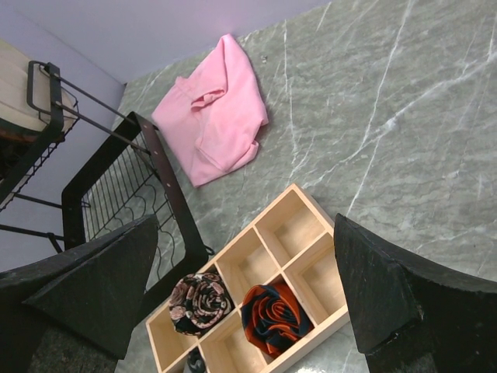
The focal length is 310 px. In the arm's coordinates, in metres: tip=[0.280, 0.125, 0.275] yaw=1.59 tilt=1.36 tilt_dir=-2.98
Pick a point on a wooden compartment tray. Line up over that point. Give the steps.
Wooden compartment tray: at (285, 246)
Where the gripper would land: (381, 283)
Offset right in the picture ~ -0.118 m
Offset up in the picture ~ 0.057 m
Picture right, in the arm's axes = (cos(yaw), sin(yaw)) = (cos(1.59), sin(1.59)) = (-0.019, 1.000)
Picture up, in the arm's axes = (-sin(yaw), cos(yaw)) = (-1.000, -0.019)
Move = offset right * picture right + offset up * picture up = -0.118 * (-0.019, 1.000) + 0.057 * (-1.000, -0.019) = (-0.055, -0.119) m
New position = tip + move = (0.280, 0.125) + (-0.055, -0.119) = (0.225, 0.006) m
Length of the move = sqrt((-0.055)**2 + (-0.119)**2) = 0.131 m
Lined up to begin with (within 0.02 m)? 0.131 >= 0.02, so no
